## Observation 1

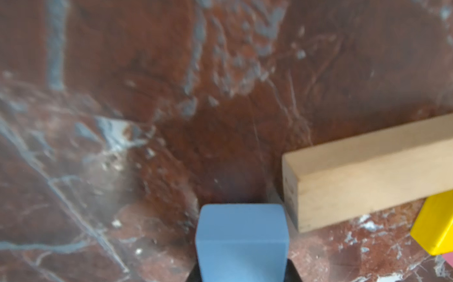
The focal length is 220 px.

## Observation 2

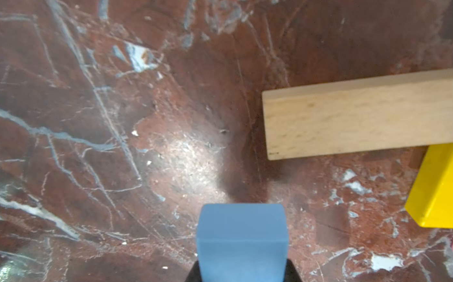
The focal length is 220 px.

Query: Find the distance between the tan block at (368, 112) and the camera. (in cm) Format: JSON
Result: {"estimate_cm": 8}
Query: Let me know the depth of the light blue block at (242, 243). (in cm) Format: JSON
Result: {"estimate_cm": 7}
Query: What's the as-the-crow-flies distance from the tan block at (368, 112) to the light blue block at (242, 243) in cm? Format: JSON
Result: {"estimate_cm": 6}
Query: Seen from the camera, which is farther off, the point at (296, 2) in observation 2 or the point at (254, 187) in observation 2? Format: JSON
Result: {"estimate": "point at (254, 187) in observation 2"}
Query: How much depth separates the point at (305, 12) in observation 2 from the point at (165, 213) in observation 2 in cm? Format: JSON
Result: {"estimate_cm": 5}
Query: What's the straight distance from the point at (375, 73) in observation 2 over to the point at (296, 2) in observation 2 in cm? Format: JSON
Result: {"estimate_cm": 4}
